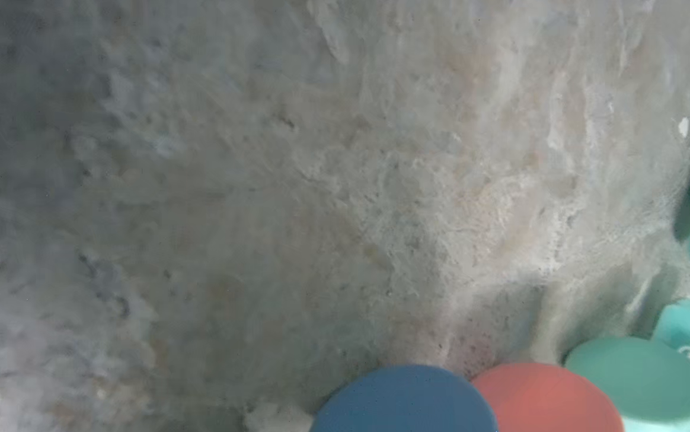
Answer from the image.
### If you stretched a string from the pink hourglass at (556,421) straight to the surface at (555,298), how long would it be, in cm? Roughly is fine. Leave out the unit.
5

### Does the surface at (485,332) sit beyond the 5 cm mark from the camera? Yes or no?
yes

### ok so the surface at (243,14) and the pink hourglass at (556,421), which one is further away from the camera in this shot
pink hourglass at (556,421)

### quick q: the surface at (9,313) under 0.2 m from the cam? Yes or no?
yes

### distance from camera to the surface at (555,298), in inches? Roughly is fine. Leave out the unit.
6

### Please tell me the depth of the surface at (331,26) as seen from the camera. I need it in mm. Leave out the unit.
92

